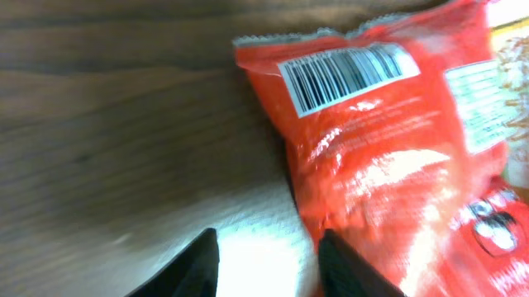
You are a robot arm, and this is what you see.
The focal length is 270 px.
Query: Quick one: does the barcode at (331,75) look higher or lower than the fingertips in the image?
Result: higher
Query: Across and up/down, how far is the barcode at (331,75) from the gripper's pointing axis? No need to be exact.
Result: 2 centimetres to the right / 6 centimetres up
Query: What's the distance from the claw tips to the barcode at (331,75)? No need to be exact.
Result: 6 centimetres
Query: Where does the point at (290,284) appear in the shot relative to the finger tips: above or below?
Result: below
